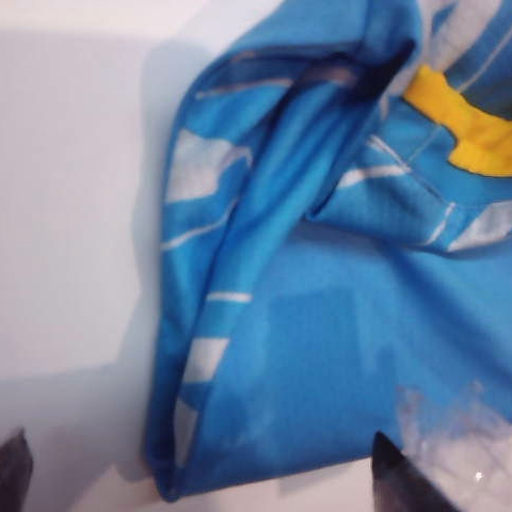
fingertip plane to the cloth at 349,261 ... 0.073 meters
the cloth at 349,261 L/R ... right
